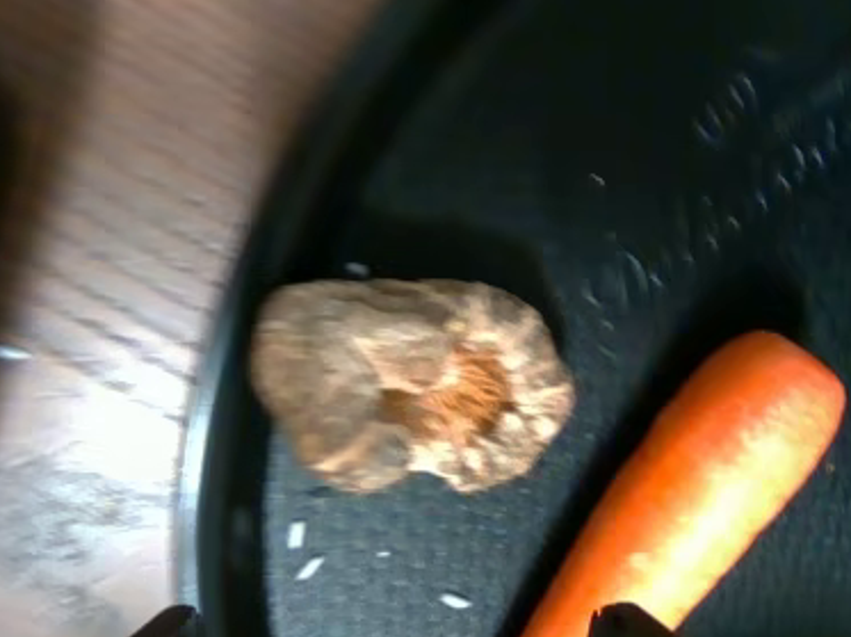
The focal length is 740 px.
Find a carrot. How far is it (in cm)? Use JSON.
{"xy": [712, 473], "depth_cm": 14.3}
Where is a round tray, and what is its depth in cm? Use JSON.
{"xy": [653, 147], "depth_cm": 15.4}
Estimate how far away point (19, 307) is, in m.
0.150
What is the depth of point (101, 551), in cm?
16.6
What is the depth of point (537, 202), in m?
0.153
